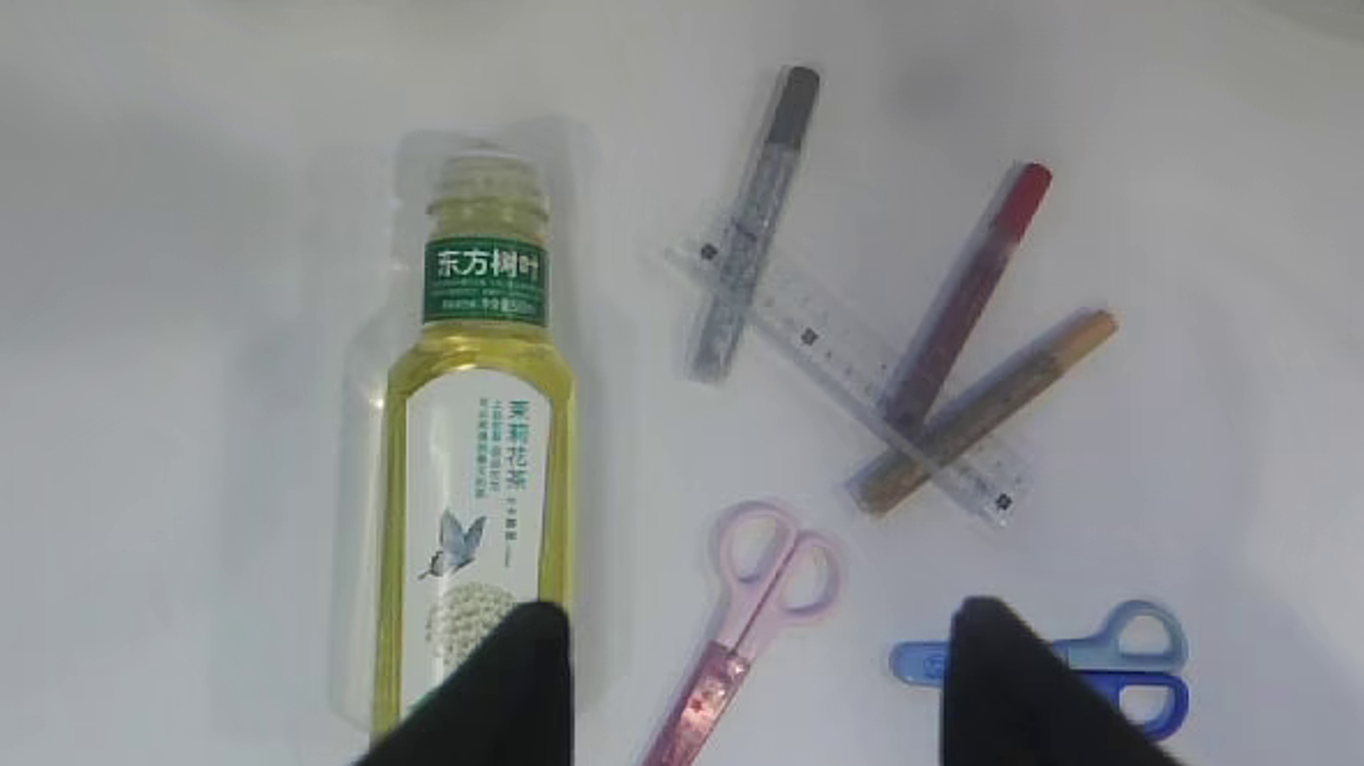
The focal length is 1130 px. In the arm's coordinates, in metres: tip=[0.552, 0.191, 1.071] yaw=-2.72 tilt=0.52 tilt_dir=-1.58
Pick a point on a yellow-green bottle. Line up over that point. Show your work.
Yellow-green bottle: pixel (478, 400)
Going straight down, the gripper lands at: (567, 567)
Gap right in the image ≈ -0.030 m
Gap up in the image ≈ 0.053 m
Image right, in the arm's axes = (cos(yaw), sin(yaw)) = (cos(-2.72), sin(-2.72)) = (-0.912, -0.409)
Image up, in the arm's axes = (-sin(yaw), cos(yaw)) = (0.409, -0.912)
Move = gap right × image right + gap up × image up = -0.030 × (-0.912, -0.409) + 0.053 × (0.409, -0.912) = (0.049, -0.036) m
Target = tip + move = (0.552, 0.191) + (0.049, -0.036) = (0.601, 0.155) m
Length of the move = √(0.049² + (-0.036)²) = 0.061 m
Already lined up (within 0.02 m)? 0.061 ≥ 0.02, so no
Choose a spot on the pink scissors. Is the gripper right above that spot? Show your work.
Pink scissors: pixel (762, 607)
Going straight down, the gripper lands at: (567, 567)
Gap right in the image ≈ 0.076 m
Gap up in the image ≈ -0.018 m
Image right, in the arm's axes = (cos(yaw), sin(yaw)) = (cos(-2.72), sin(-2.72)) = (-0.912, -0.409)
Image up, in the arm's axes = (-sin(yaw), cos(yaw)) = (0.409, -0.912)
Move = gap right × image right + gap up × image up = 0.076 × (-0.912, -0.409) + (-0.018) × (0.409, -0.912) = (-0.077, -0.015) m
Target = tip + move = (0.552, 0.191) + (-0.077, -0.015) = (0.475, 0.176) m
Length of the move = √((-0.077)² + (-0.015)²) = 0.078 m
Lined up (within 0.02 m)? 0.078 ≥ 0.02, so no
